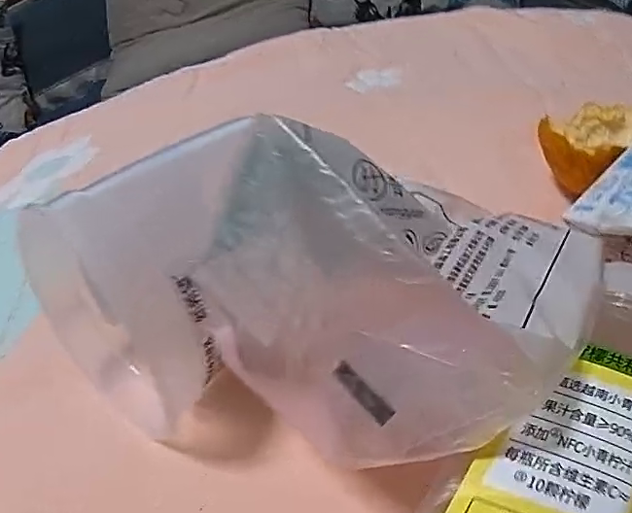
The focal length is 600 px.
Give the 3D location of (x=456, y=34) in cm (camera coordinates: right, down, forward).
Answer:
(10.2, -19.0, 46.9)

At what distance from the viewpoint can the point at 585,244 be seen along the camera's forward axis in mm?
154

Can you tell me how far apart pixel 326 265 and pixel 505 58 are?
356 millimetres

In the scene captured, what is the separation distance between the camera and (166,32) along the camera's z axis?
161.2 cm

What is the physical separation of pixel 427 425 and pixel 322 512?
0.072 meters

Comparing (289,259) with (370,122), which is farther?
(370,122)

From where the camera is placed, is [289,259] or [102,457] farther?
[102,457]

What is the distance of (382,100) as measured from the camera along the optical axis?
38.3cm

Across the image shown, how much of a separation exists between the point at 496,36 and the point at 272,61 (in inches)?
7.05

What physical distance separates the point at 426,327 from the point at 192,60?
160.7 centimetres

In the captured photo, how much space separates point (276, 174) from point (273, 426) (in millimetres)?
100

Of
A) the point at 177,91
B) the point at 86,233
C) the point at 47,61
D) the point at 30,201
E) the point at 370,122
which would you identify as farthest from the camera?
the point at 47,61

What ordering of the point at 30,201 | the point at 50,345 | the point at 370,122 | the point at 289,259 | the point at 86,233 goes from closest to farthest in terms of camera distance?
1. the point at 289,259
2. the point at 86,233
3. the point at 50,345
4. the point at 370,122
5. the point at 30,201

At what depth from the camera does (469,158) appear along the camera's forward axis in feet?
0.994

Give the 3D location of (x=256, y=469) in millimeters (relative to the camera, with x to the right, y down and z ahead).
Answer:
(-21, 66, 183)

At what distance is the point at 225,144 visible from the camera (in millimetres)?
202

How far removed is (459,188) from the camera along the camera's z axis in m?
0.283

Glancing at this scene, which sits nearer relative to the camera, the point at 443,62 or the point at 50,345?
the point at 50,345

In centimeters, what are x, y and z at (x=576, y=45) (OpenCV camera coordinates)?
(18.9, -18.1, 42.9)

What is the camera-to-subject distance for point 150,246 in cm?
16.7

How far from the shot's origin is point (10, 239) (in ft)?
1.211

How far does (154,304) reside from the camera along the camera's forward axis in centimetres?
16.2

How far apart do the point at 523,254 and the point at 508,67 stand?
1.003 feet
